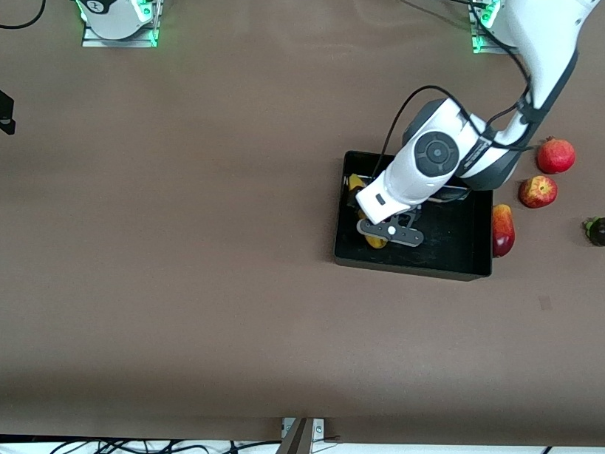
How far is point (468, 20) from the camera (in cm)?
128.7
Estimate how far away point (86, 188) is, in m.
1.130
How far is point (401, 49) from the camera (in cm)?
125.1
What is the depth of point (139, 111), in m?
1.200
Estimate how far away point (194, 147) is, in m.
1.166
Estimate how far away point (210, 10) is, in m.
1.296
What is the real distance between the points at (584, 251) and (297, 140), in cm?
70.5
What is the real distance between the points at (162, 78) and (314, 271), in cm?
63.1
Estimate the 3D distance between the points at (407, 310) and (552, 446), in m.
0.380
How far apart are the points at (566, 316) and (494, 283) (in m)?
0.163
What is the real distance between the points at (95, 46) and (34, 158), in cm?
33.8
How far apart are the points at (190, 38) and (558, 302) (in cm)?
109.7
